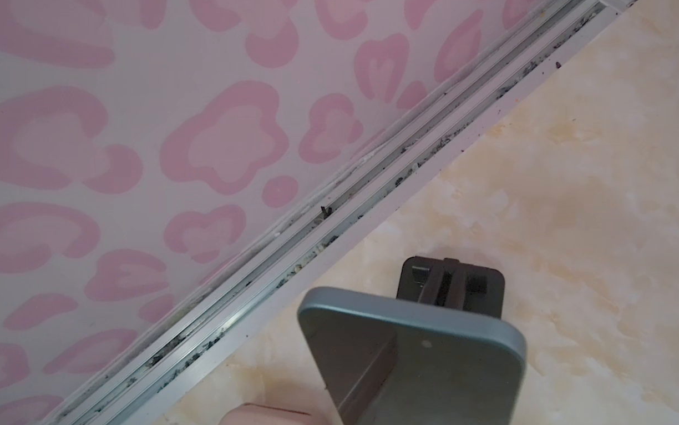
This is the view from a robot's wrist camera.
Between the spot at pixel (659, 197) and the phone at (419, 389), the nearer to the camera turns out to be the phone at (419, 389).
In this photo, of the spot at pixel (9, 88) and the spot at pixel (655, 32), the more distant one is the spot at pixel (655, 32).
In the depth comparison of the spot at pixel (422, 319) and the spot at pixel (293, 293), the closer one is the spot at pixel (422, 319).
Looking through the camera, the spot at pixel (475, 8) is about 32.0 cm away.
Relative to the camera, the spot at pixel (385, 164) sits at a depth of 35.3 cm.
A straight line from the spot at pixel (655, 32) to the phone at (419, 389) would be 32.0 cm long.
